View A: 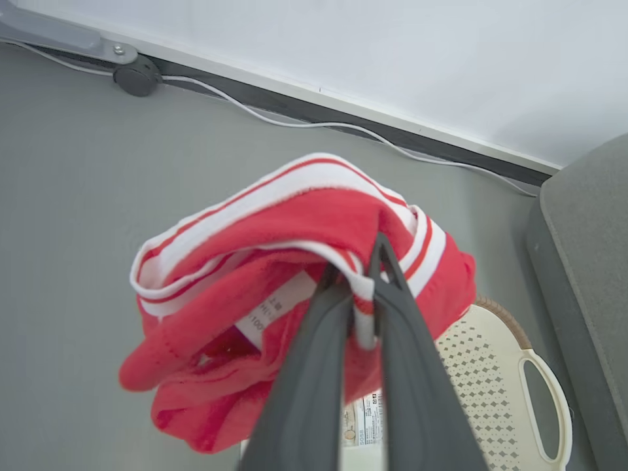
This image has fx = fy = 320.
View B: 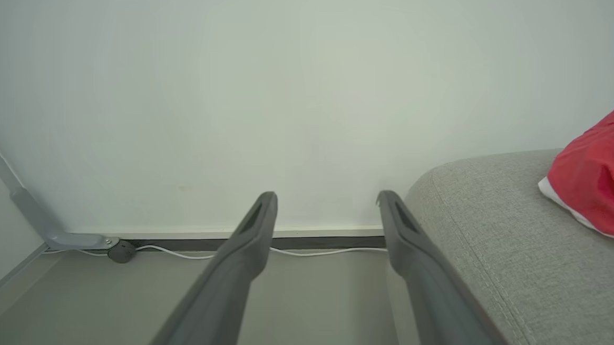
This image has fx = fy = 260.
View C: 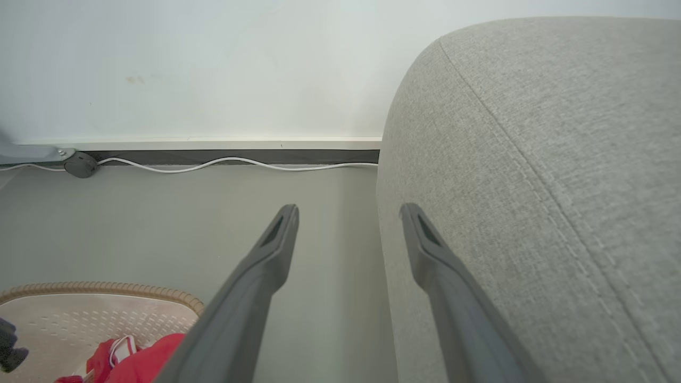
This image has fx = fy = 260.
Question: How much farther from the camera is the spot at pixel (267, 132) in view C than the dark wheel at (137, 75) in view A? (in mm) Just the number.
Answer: 80

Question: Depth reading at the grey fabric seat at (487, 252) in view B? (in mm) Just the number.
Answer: 193

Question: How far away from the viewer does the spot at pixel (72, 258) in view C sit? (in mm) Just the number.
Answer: 411

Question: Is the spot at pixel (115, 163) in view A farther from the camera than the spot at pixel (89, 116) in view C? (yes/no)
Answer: No.

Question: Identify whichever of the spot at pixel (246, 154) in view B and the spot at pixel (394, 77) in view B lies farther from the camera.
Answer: spot at pixel (246, 154) in view B

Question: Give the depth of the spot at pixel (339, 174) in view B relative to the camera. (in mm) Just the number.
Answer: 515

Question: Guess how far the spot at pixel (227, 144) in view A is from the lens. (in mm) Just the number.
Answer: 466

